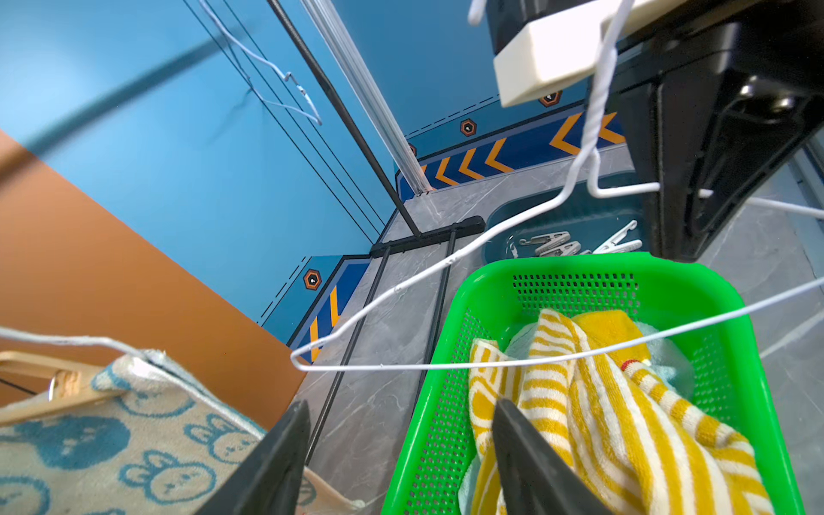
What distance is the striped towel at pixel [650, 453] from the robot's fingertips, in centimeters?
around 18.4 centimeters
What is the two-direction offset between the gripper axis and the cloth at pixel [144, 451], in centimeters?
left by 19.0 centimeters, down by 12.9 centimeters
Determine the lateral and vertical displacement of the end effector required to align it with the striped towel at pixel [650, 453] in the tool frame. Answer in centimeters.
right by 15.2 centimeters, down by 9.4 centimeters
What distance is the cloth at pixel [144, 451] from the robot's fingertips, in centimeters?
around 23.8 centimeters
